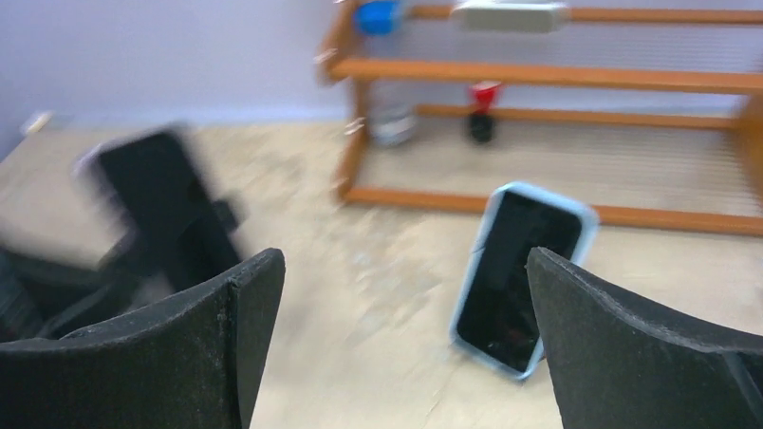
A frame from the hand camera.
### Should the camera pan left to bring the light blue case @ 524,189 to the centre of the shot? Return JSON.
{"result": "no"}

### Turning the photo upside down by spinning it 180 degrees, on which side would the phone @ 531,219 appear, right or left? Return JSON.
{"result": "left"}

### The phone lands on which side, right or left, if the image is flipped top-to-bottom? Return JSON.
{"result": "right"}

